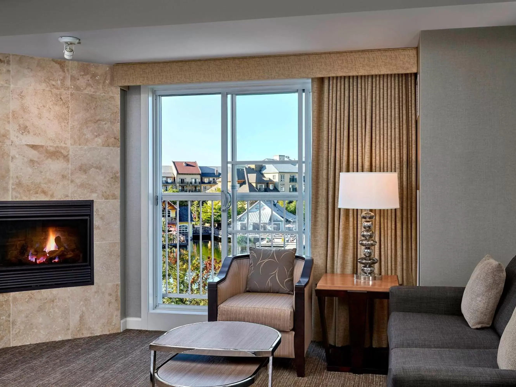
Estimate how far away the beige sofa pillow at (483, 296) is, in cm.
270.3
